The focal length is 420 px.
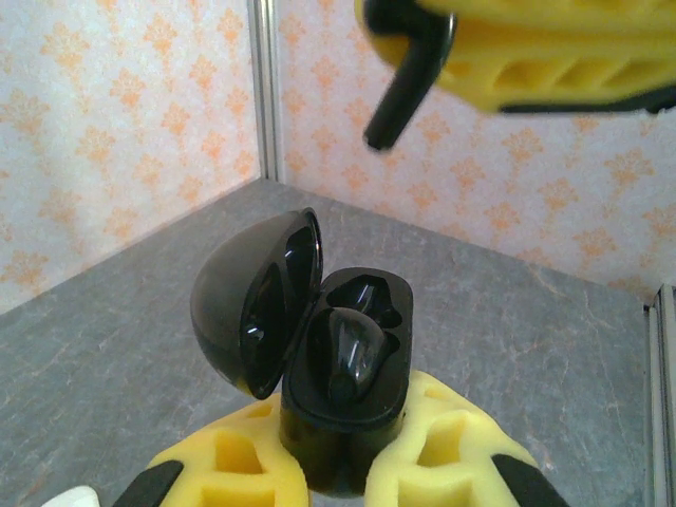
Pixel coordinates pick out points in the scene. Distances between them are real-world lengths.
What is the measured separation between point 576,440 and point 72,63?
71.7 cm

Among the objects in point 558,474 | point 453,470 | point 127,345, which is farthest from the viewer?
point 127,345

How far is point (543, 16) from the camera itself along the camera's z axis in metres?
0.059

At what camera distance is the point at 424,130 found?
695mm

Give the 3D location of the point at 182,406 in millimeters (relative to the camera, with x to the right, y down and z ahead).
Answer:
(-154, 155, 422)

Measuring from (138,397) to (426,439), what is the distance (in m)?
0.440

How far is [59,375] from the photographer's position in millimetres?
449

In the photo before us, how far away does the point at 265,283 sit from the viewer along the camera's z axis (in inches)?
2.67

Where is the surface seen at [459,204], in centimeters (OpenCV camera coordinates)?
(22.2, -8.7, 72.4)

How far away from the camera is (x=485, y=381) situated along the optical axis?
45.8cm

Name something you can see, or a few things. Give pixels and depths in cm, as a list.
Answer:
- black charging case [348,371]: 6.1 cm

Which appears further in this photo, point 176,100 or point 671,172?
point 176,100

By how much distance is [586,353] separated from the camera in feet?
1.627

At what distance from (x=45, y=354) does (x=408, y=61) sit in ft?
1.807

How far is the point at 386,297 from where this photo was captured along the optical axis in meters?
0.091

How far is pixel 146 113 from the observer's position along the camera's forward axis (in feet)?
2.061

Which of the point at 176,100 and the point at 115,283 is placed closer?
the point at 115,283

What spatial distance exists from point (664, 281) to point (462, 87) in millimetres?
709
